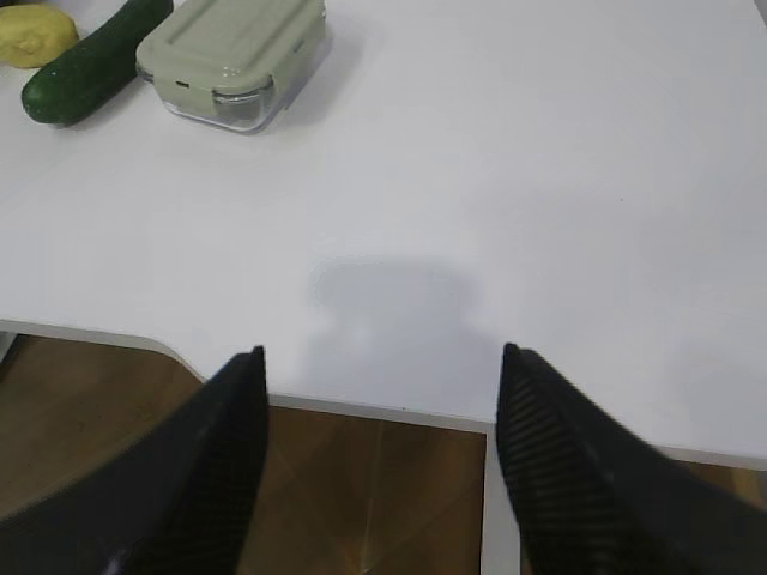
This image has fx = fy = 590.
[request] The lunch box seen at x=234, y=53, left or right of the fingertips, and how much? No need to be exact.
[reply] left by 9 cm
[request] fingertips to the lunch box seen at x=234, y=53, forward component along the approach axis only? No need to be exact.
[reply] around 33 cm
[request] In the tool frame, what's the up-or-down component of the offset to the lunch box seen at x=234, y=53 from the tool axis? No need to be exact.
[reply] up by 4 cm
